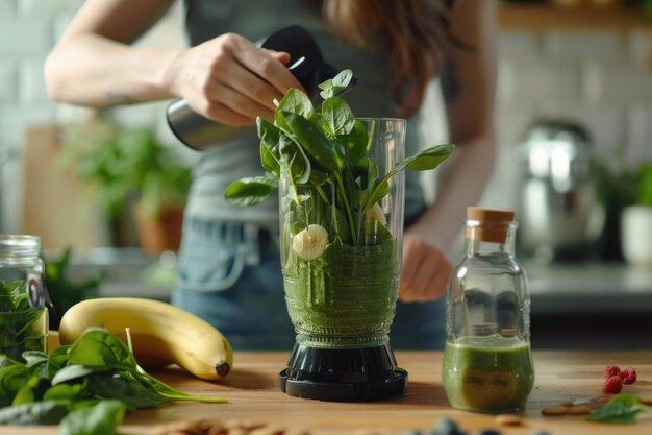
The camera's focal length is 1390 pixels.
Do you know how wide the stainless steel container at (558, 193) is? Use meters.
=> 0.15
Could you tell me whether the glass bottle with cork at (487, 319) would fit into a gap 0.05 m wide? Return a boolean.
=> false
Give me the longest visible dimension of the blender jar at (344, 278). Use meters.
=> 0.24
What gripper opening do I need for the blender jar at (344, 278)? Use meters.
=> 0.10
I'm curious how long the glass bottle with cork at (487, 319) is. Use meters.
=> 0.17
